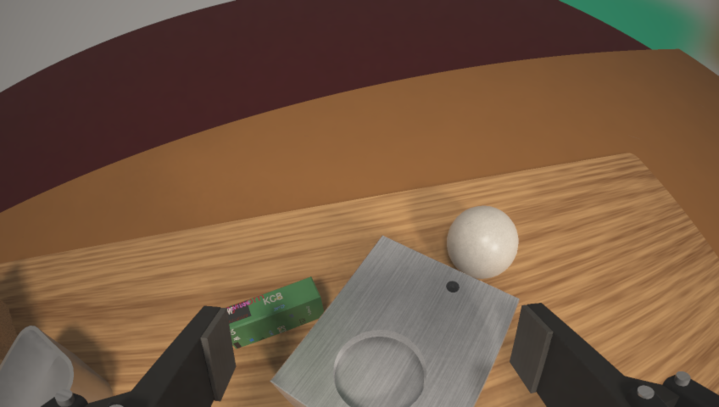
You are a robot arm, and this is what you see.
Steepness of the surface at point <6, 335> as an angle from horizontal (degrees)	90
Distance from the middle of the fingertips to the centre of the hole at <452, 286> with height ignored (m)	0.050
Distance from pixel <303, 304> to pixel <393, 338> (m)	0.053
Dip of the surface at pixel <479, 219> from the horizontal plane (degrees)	20
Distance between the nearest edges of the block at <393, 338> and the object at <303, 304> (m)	0.015
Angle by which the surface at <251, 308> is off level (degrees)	0
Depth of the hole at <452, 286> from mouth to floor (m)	0.006
